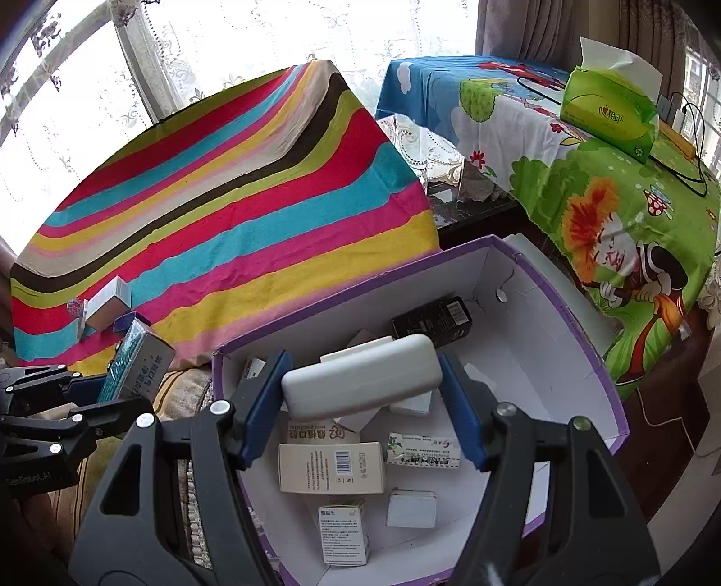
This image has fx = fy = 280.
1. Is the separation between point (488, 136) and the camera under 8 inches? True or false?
false
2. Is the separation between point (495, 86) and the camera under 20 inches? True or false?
true
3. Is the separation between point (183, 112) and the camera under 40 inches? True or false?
true
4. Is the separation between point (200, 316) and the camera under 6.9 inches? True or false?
false
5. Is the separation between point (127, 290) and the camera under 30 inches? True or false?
true
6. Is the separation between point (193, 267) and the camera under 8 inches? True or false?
false
